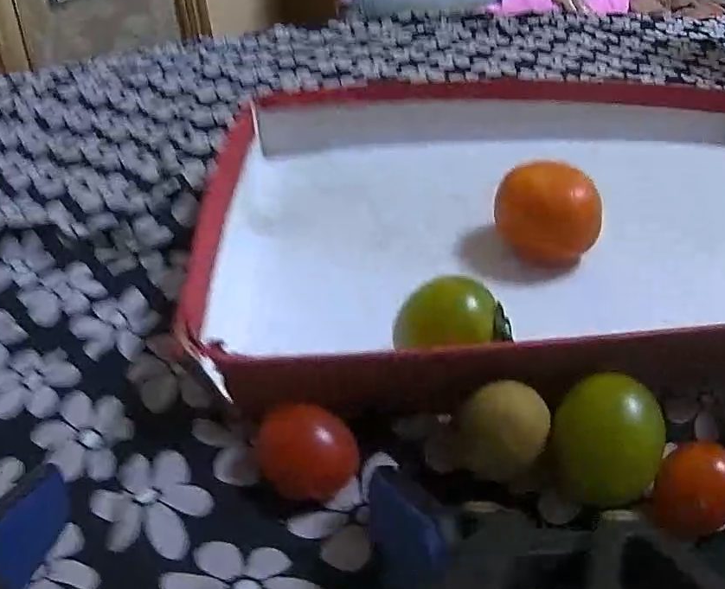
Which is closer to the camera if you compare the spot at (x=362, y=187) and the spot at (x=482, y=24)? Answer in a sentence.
Depth-wise, of the spot at (x=362, y=187) and the spot at (x=482, y=24), the nearer is the spot at (x=362, y=187).
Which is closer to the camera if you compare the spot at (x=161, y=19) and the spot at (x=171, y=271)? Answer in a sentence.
Depth-wise, of the spot at (x=161, y=19) and the spot at (x=171, y=271), the nearer is the spot at (x=171, y=271).
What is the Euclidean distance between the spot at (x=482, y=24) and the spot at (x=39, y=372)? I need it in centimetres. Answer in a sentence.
In the real scene, the spot at (x=482, y=24) and the spot at (x=39, y=372) are separated by 53.6 cm, point to point.
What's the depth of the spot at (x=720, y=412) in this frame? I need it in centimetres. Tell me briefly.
The camera depth at the spot at (x=720, y=412) is 19.1 cm.
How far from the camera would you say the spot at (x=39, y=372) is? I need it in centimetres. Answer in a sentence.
The picture puts the spot at (x=39, y=372) at a depth of 21.0 cm.
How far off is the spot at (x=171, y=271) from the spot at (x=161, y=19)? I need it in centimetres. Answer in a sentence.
Measured point to point, the spot at (x=161, y=19) and the spot at (x=171, y=271) are 87.3 cm apart.
